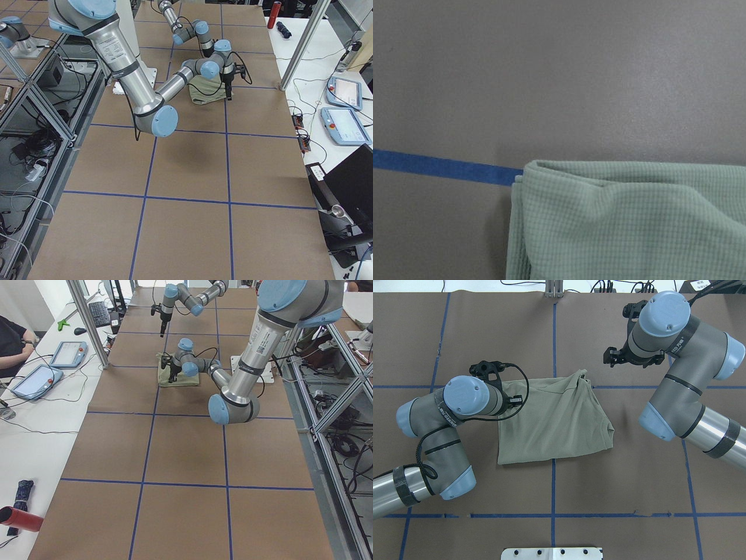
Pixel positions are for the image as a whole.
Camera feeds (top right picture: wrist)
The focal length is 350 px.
> Report the point-to-point distance between point (522, 213) and the flat fabric at (659, 245). [centimetres] Reply in plain English.
Close to 6.8 centimeters.
> Report the point-to-point distance between point (618, 90) and point (486, 253). [centimetres] Reply in plain English.
Close to 11.9 centimeters.
> Report the point-to-point distance between point (615, 85) and point (485, 132). [centimetres] Reply in plain English.
Close to 8.3 centimeters.
